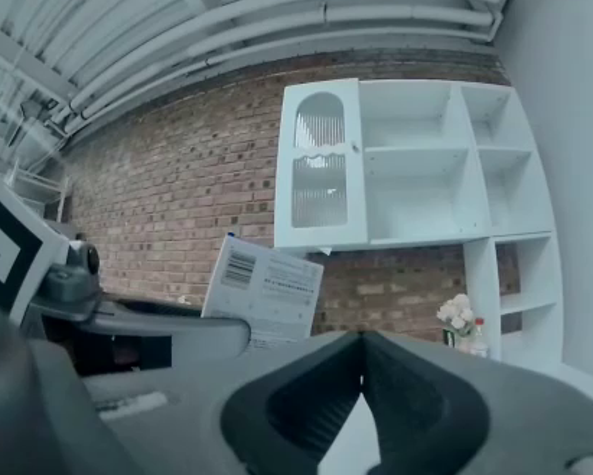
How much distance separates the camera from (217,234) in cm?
119.5

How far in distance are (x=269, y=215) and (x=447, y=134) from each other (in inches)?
37.10

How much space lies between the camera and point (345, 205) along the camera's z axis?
0.668 meters

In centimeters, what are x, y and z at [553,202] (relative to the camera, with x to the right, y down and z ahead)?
(128.1, -15.1, 59.1)

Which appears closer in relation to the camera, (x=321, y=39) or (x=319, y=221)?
(x=319, y=221)

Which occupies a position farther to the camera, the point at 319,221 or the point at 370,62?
the point at 370,62

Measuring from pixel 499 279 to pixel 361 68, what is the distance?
1.435 meters

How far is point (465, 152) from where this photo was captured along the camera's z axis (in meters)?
0.580

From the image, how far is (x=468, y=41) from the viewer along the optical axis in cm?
83.8

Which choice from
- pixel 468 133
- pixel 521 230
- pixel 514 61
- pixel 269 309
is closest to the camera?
pixel 269 309

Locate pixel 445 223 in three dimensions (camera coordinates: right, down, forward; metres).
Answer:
(0.620, -0.053, 0.765)

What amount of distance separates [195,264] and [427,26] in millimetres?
1970

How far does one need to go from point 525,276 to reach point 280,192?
3.477 ft

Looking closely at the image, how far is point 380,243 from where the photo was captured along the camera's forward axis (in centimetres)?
63.6

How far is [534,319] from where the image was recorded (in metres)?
0.508

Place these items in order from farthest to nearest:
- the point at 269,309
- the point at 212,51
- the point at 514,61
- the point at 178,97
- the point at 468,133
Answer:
the point at 178,97 > the point at 212,51 > the point at 514,61 > the point at 468,133 > the point at 269,309

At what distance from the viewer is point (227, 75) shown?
138.5 centimetres

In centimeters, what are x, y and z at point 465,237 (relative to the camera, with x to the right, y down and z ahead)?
(53.2, 1.0, 55.1)

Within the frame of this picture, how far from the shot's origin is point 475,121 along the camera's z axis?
0.743 m

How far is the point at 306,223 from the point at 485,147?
2.309ft

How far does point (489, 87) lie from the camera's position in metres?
0.536

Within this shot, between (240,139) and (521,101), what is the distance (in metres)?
1.760

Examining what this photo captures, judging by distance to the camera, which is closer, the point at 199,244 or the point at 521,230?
the point at 521,230
